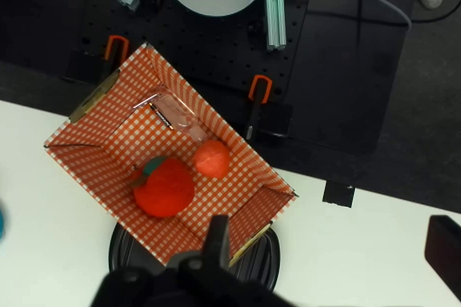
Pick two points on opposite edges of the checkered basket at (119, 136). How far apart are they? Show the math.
Physical size ≈ 18.1 cm
Edge pixels: (119, 221), (222, 118)
Size in pixels = √((222 - 119)² + (221 - 118)²) = 146 px
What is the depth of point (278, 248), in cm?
56.3
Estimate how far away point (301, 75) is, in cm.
54.6
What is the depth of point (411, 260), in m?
0.610
